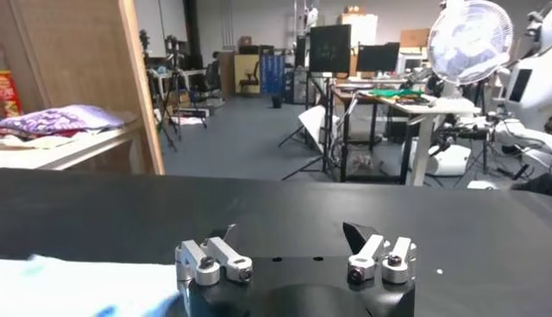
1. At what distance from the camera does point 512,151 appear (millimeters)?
1552 millimeters
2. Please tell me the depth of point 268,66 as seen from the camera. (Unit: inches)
288.1 inches
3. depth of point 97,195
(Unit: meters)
0.555 meters
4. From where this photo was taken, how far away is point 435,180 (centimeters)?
248.1 centimeters
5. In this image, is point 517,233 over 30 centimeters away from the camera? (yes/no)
Yes
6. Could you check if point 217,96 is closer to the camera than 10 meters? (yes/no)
Yes
